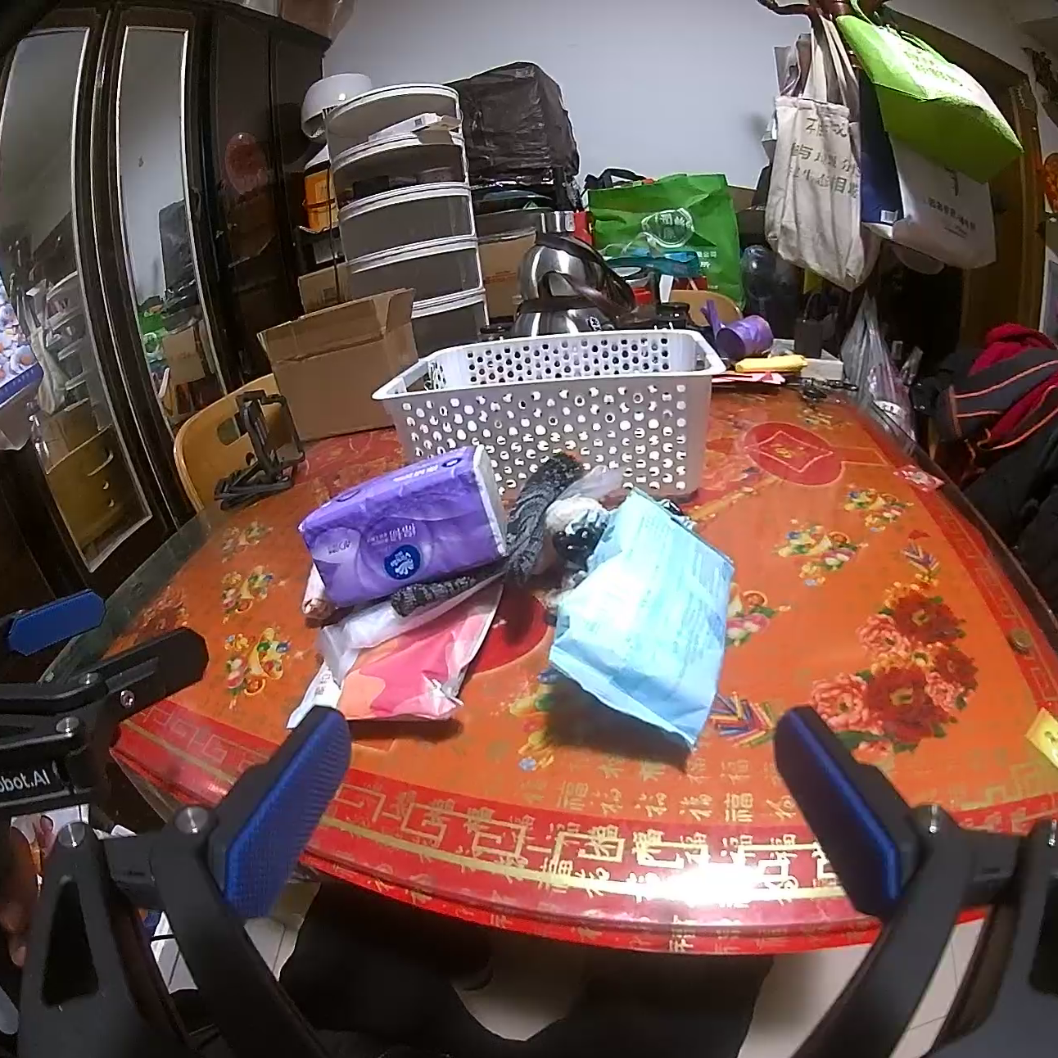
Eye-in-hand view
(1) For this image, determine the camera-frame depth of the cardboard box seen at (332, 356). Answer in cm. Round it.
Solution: 65 cm, roughly.
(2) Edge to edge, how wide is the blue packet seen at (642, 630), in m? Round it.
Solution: It measures about 0.09 m.
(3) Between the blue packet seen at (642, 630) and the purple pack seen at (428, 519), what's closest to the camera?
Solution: The nearer one is the blue packet.
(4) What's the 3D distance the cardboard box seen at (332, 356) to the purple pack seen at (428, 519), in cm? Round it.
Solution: About 52 cm, straight-line.
